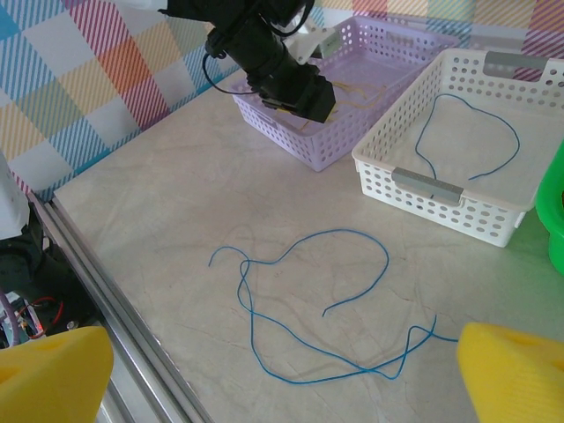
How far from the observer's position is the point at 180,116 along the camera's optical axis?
78.4 centimetres

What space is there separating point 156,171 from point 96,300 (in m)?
0.27

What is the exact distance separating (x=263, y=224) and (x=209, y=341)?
0.18 m

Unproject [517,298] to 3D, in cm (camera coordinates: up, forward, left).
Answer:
(-9.1, 36.5, -25.5)

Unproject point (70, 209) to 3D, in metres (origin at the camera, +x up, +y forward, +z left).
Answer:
(0.007, 0.653, 0.395)

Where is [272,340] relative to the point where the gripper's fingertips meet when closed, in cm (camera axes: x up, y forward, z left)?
(-11.2, 30.3, 0.7)

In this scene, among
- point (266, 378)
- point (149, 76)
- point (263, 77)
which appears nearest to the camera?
point (266, 378)

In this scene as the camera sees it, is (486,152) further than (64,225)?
No

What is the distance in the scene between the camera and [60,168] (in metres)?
0.74

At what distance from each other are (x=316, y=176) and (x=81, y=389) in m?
0.49

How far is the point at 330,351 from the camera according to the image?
1.229 ft

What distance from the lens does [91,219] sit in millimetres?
617

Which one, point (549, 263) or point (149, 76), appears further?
point (149, 76)

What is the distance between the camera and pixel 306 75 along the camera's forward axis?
0.45 meters

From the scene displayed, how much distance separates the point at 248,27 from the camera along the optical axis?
374 millimetres

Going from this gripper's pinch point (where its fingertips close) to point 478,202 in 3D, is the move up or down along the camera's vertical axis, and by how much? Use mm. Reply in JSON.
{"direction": "up", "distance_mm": 46}

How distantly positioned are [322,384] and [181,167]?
0.46 m

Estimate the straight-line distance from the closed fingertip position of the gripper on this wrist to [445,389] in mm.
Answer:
312

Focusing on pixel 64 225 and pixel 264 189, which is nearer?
pixel 264 189

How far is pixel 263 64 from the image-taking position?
1.357ft

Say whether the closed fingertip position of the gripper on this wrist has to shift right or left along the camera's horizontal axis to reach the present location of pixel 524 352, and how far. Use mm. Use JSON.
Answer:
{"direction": "right", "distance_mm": 51}

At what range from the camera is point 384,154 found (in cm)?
52.1

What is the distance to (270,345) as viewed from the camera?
0.39 m

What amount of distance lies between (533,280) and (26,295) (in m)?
0.62

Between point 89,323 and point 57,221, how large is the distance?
0.884 feet

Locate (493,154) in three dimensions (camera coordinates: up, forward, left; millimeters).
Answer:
(84, 496, -311)

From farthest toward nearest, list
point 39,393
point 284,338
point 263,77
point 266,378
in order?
point 263,77 > point 284,338 > point 266,378 > point 39,393
